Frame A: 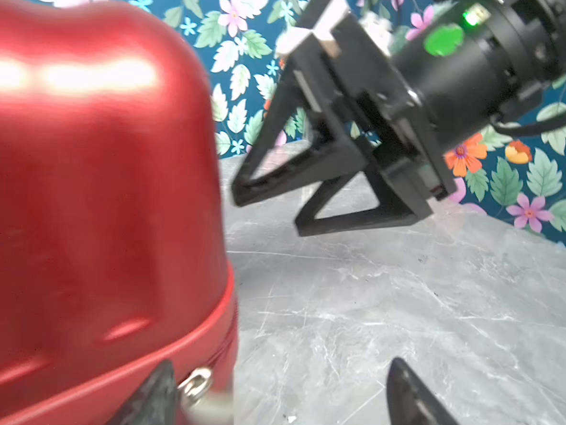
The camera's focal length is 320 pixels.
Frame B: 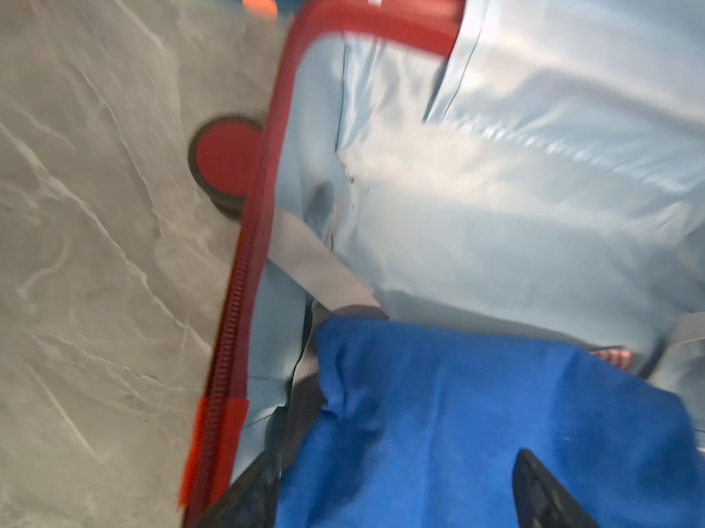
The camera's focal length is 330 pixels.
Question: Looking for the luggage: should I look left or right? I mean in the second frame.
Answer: right

